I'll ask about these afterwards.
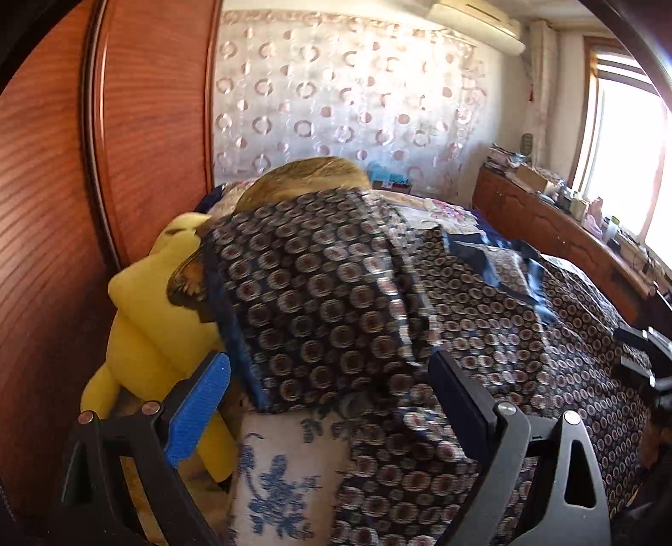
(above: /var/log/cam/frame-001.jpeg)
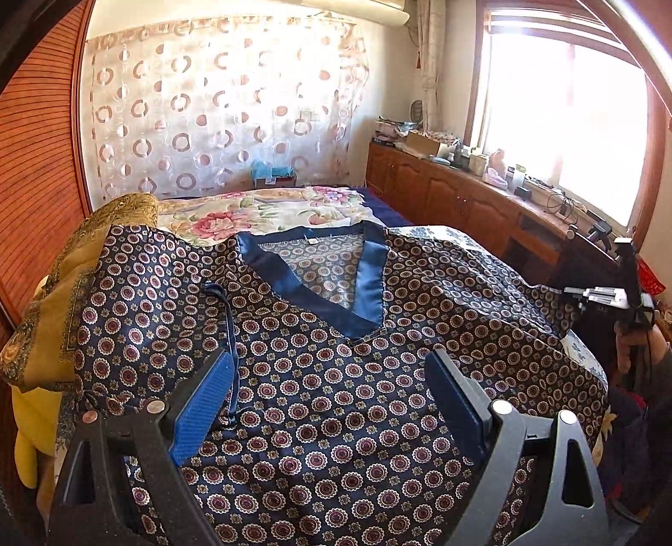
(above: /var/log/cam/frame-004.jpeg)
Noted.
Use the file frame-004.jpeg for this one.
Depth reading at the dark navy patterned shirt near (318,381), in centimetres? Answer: 21.1
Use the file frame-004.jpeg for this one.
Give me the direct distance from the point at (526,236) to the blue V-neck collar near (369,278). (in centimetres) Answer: 126.8
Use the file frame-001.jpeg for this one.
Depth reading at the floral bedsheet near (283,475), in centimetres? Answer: 12.3
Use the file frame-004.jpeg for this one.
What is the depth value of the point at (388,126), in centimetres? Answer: 191.9
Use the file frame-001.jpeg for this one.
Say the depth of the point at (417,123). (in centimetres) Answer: 177.5
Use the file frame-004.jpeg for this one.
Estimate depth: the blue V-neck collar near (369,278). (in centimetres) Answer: 33.6
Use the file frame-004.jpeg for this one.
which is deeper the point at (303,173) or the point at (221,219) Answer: point at (303,173)
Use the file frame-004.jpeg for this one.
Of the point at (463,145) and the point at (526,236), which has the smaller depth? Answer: point at (526,236)
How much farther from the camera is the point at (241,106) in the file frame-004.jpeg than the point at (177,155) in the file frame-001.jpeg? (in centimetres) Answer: 82.4
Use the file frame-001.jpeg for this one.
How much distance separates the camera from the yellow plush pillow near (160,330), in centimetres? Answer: 26.2
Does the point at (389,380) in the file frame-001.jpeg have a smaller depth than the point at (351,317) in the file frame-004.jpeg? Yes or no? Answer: Yes.
